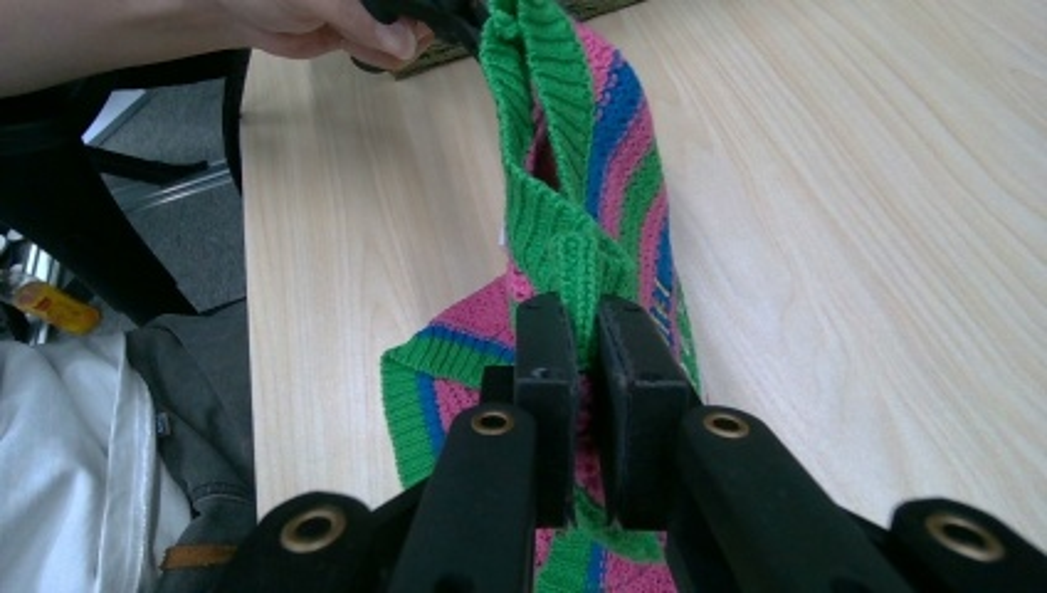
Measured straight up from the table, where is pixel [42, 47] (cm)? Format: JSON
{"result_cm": 8.6}
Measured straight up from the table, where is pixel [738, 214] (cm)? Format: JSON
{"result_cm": 0.0}
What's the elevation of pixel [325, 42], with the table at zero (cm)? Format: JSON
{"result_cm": 7.2}
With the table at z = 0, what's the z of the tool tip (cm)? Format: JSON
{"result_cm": 12.2}
